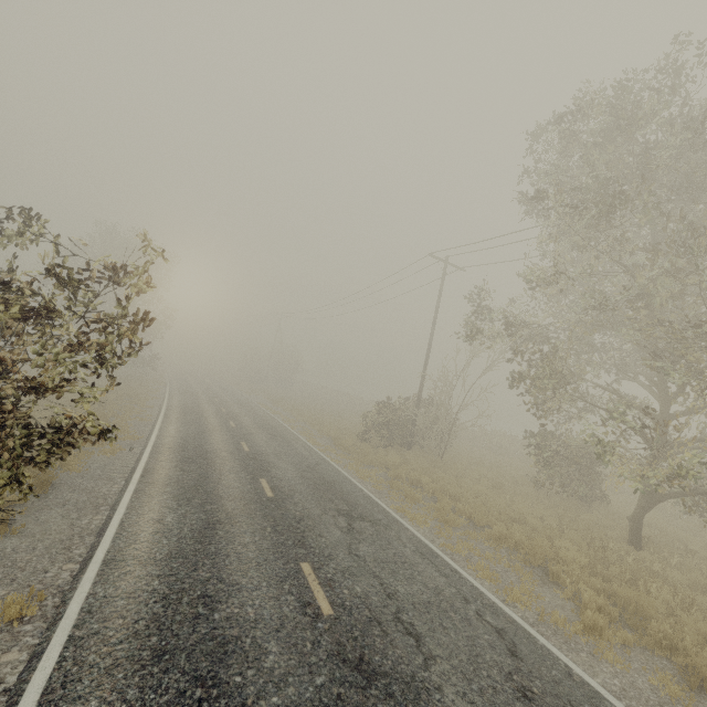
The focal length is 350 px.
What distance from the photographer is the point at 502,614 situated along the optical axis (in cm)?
666

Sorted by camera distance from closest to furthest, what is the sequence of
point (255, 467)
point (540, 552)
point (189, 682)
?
point (189, 682)
point (540, 552)
point (255, 467)

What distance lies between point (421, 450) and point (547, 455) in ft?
27.5

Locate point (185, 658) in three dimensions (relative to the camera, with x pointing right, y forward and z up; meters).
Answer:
(-2.16, 4.53, -3.91)

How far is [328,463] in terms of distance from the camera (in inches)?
607

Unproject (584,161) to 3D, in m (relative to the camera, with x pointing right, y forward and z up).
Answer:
(6.29, 9.60, 5.21)

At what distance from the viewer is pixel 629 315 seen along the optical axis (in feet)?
33.7

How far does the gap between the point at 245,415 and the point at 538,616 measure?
19929mm

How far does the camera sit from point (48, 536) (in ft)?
23.2

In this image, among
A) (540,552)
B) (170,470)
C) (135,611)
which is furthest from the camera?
(170,470)

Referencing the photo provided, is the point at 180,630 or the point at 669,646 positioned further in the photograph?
the point at 669,646

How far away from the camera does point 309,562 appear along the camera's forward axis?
7.13 metres

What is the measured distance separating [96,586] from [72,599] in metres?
0.35

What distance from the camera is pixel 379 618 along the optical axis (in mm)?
5844

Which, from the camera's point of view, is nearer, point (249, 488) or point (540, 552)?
point (540, 552)

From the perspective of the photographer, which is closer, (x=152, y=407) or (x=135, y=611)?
(x=135, y=611)

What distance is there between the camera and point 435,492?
12867 millimetres

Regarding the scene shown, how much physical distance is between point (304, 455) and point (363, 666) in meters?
11.3

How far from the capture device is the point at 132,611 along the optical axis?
17.1ft

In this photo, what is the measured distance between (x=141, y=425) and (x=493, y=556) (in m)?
16.3

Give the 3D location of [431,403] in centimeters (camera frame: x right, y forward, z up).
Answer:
(502, 2280, -324)

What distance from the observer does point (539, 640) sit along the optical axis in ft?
20.1
